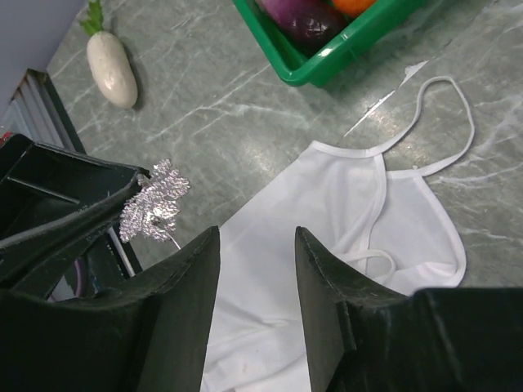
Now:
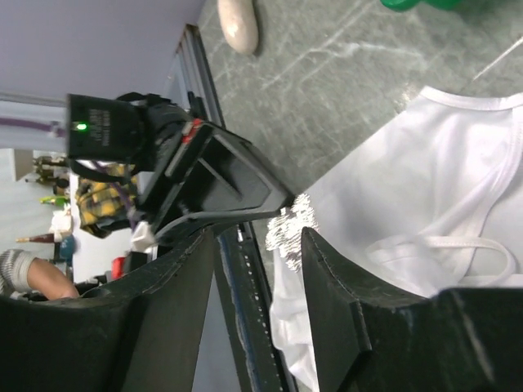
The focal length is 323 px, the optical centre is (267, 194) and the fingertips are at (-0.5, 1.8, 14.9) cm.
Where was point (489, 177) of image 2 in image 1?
[370, 205]
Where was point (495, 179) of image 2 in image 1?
[374, 206]
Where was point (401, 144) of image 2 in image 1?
[300, 186]
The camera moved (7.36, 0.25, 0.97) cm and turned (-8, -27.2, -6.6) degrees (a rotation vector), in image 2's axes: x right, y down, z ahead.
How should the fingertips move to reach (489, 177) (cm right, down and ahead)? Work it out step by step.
In image 1: (370, 205)
Lens distortion: small
Without the rotation = (370, 205) rotated by (8, 27.2, 6.6) degrees = (589, 182)
Shift in x = 589 − 489 = 100 px
Pixels from centre = 589 − 267 = 322 px
Depth = (focal length × move right − pixels from centre × move ahead) / shift = (323 × 7.36 − 322 × 0.97) / 100 = (2377.28 − 312.34) / 100 = 2064.94 / 100 = 20.6 cm
Right of the camera ≈ 14.4 cm
Down from the camera ≈ -1.1 cm
From the fingertips = (right, down, depth) − fingertips = (14.4, -1.1, 20.6) − (-0.5, 1.8, 14.9) = (14.9, -2.9, 5.7) cm
Would the fingertips close on that exact spot? no
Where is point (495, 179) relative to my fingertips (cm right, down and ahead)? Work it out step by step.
In image 1: (374, 206)
Lens distortion: small
Without the rotation = (374, 206) rotated by (8, 27.2, 6.6) degrees = (596, 184)
Shift in x = 596 − 495 = 101 px
Pixels from centre = 596 − 267 = 329 px
Depth = (focal length × move right − pixels from centre × move ahead) / shift = (323 × 7.36 − 329 × 0.97) / 101 = (2377.28 − 319.13) / 101 = 2058.15 / 101 = 20.4 cm
Right of the camera ≈ 14.6 cm
Down from the camera ≈ -1.0 cm
From the fingertips = (right, down, depth) − fingertips = (14.6, -1.0, 20.4) − (-0.5, 1.8, 14.9) = (15.1, -2.8, 5.5) cm
Would the fingertips close on that exact spot? no
